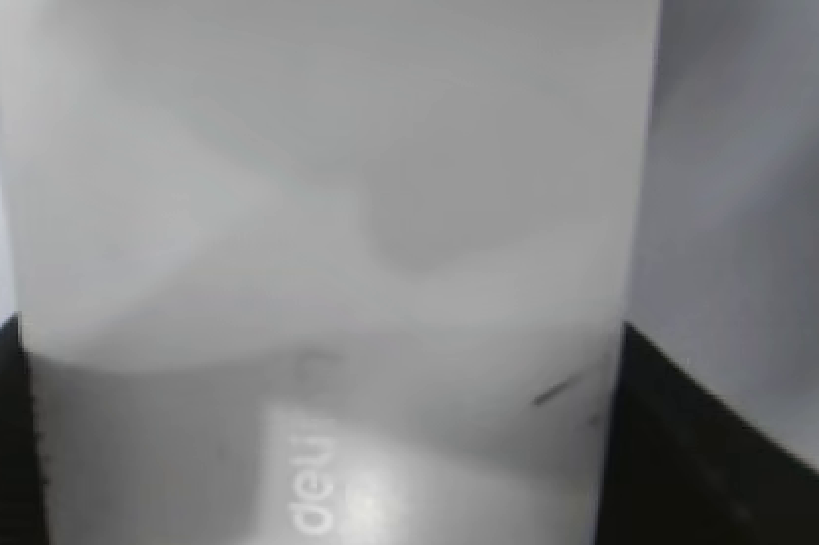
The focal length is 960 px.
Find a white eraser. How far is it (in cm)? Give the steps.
Position in the image: (327, 164)
Edge pixels: (10, 211), (636, 211)
Span in the image = 636 - 10 = 626 px
True span ≈ 6.0 cm
Depth = focal length · true span / span in the image = 960 · 6.0 / 626 = 9.2 cm
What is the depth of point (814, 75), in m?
0.123
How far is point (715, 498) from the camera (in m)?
0.078
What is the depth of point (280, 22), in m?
0.087
